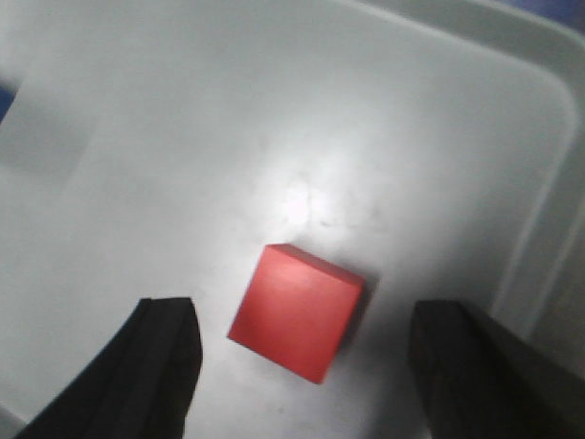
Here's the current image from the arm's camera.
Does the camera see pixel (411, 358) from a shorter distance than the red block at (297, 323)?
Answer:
yes
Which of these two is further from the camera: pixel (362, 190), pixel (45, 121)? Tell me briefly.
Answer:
Pixel (45, 121) is more distant.
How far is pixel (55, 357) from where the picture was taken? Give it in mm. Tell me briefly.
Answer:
Pixel (55, 357) sits about 220 mm away.
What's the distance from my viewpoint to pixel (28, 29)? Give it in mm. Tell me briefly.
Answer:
Its depth is about 235 mm.
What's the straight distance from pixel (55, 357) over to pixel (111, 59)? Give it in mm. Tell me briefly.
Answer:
My estimate is 140 mm.
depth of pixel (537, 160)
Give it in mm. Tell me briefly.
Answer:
It's about 181 mm away.
